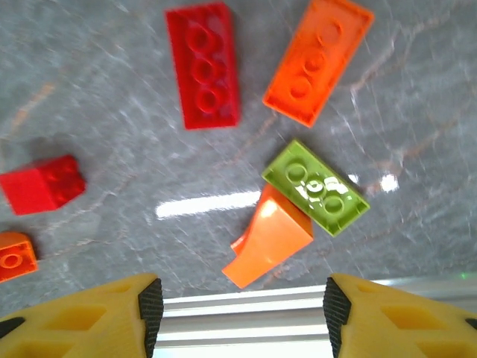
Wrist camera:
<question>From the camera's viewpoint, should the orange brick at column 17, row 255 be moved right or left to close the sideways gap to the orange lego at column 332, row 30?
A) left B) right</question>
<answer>B</answer>
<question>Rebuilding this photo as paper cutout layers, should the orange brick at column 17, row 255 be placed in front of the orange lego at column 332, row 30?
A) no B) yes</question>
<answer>A</answer>
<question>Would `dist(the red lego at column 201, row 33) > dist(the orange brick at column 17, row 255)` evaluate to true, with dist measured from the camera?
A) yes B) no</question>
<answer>B</answer>
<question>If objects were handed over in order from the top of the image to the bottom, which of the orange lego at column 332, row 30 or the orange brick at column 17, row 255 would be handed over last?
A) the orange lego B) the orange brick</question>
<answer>B</answer>
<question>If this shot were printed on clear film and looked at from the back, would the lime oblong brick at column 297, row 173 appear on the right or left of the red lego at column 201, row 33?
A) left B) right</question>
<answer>A</answer>
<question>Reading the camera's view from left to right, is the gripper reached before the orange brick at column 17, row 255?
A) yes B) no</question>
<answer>B</answer>
